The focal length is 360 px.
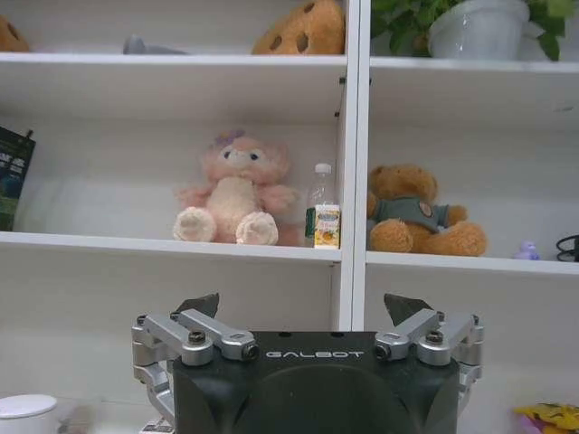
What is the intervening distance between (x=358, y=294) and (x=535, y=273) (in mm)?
285

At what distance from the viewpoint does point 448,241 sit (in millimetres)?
615

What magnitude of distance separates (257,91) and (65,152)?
1.738ft

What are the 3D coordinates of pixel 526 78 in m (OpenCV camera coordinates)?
(0.428, -0.251, 0.624)

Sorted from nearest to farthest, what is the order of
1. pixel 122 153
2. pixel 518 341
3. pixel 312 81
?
pixel 312 81
pixel 518 341
pixel 122 153

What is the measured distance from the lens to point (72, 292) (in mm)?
824

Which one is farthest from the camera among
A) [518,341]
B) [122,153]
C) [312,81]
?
[122,153]

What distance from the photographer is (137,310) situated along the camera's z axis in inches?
31.74

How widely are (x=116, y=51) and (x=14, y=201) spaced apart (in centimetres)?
45.4

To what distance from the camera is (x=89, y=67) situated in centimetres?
66.6

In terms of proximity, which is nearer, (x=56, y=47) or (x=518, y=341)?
(x=518, y=341)

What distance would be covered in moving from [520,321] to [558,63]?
1.697 feet

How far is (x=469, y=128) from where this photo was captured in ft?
2.717

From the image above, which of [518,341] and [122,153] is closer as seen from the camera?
[518,341]

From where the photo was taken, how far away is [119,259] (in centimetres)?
83.0

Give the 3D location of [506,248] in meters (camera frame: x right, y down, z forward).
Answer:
(0.493, 0.064, 0.785)

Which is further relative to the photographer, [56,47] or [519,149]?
[56,47]

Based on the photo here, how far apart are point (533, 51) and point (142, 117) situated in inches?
36.90

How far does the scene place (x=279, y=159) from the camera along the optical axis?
770mm

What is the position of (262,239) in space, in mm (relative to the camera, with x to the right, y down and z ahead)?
(-38, 34, 606)

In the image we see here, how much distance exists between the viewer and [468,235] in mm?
597

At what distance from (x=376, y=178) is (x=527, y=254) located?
1.036 feet

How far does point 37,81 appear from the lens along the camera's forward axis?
73.2cm
